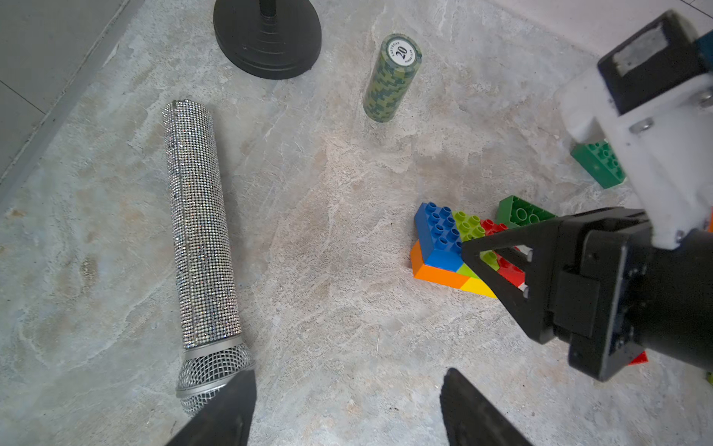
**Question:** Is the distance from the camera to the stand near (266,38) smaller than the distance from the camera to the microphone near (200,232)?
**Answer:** No.

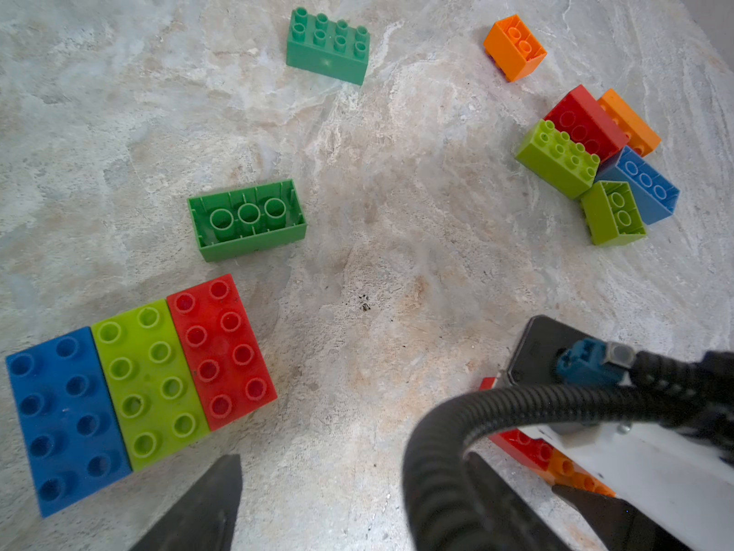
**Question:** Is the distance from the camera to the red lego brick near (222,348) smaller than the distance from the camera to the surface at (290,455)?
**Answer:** Yes.

